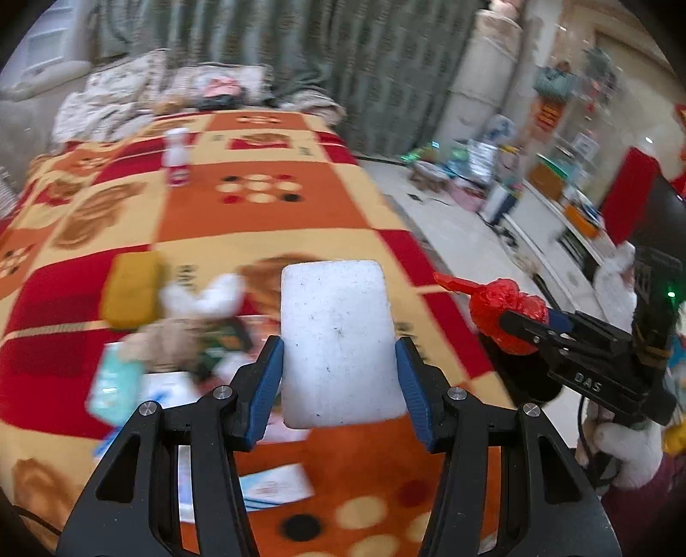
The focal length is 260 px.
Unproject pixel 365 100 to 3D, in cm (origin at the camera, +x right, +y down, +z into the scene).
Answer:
(20.7, -141.4, 172.8)

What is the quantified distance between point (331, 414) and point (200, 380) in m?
0.140

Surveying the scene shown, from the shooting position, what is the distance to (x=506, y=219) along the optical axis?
1582mm

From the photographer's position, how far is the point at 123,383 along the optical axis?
14.8 cm

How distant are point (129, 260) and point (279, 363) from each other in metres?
0.262

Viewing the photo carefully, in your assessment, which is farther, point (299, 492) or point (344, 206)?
point (344, 206)

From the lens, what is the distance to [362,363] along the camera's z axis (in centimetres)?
11.4

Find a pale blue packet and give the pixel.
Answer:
(114, 386)

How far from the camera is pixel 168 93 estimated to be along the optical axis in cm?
93.3

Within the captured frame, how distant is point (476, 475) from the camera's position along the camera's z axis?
4.1 cm

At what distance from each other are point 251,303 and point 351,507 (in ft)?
0.737

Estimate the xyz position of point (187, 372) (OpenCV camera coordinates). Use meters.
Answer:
(-0.124, 0.075, 0.180)

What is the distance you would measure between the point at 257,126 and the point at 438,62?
6.373ft

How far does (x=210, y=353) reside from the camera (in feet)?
0.624

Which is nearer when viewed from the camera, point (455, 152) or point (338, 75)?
point (338, 75)

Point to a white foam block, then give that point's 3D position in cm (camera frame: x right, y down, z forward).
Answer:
(339, 343), at (0.0, 2.9, 11.8)

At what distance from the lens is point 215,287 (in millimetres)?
243

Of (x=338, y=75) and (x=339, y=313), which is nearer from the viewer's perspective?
(x=339, y=313)

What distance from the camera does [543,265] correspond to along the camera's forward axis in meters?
1.323

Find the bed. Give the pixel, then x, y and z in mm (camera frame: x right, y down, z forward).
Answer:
[266,214], at (-111, -100, 385)

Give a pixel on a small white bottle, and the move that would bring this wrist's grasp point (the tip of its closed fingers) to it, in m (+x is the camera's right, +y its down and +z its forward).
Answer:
(177,159), offset (-0.286, -0.249, 0.237)
